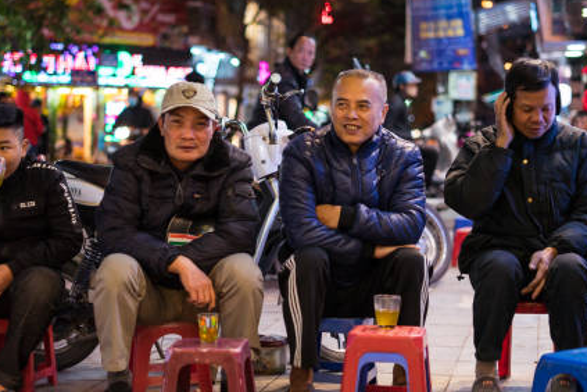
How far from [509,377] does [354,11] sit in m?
35.4

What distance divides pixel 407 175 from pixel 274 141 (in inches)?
84.9

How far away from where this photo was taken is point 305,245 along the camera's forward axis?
17.3 feet

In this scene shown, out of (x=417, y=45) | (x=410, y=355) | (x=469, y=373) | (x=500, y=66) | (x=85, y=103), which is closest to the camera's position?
(x=410, y=355)

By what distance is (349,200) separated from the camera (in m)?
5.39

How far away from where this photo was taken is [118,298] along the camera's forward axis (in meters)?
5.03

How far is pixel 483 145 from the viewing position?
18.2 ft

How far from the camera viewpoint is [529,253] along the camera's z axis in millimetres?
5420

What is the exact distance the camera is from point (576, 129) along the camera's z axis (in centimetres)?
550

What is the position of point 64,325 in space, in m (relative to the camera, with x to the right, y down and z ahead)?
(-1.22, 0.69, 6.10)

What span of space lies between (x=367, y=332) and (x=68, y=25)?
66.1ft

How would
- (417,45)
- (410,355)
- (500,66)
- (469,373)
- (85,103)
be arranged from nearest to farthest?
(410,355), (469,373), (417,45), (85,103), (500,66)

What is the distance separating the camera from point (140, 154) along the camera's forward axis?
539cm

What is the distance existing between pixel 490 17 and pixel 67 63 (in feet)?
34.9

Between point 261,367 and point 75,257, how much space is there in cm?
121

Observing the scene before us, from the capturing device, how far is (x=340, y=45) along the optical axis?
4382 cm

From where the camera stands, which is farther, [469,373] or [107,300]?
[469,373]

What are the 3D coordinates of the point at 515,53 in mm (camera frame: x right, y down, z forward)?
(7733, -4954, 40167)

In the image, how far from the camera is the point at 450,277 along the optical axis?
33.5 ft

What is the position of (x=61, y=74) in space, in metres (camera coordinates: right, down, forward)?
(-5.52, -2.89, 27.28)

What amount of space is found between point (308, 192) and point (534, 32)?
2625 centimetres

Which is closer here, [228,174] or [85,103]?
[228,174]
